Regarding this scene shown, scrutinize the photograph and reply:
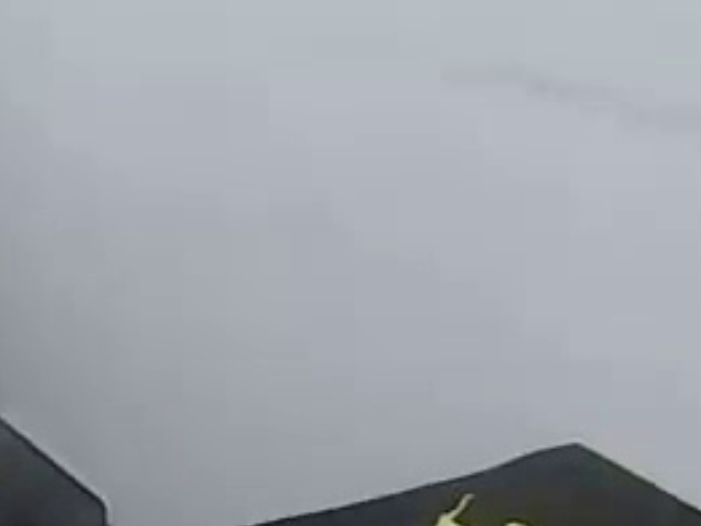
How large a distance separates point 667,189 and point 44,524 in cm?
87.9

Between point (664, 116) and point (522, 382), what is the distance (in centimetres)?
21.0

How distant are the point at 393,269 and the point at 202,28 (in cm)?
29.3

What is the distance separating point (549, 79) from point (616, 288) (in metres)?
0.14

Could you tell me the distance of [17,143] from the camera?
4.313 feet

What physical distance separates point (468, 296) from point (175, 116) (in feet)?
1.20

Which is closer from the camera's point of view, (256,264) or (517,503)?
(517,503)

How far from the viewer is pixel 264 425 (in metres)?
1.07

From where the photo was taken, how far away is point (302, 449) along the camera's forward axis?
1.04 m

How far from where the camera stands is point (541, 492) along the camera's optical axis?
787mm

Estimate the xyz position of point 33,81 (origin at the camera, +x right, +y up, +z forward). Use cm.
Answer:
(-33.4, 19.2, 127.6)

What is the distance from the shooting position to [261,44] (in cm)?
102.0

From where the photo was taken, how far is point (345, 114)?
3.161 feet

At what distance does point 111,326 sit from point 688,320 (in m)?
0.64

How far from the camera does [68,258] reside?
50.25 inches

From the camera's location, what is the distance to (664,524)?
2.537 ft

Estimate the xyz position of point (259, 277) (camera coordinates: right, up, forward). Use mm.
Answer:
(-79, -13, 1058)

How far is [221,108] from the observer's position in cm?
106.7

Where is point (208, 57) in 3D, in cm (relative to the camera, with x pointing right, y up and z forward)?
(-12.5, 17.9, 107.0)
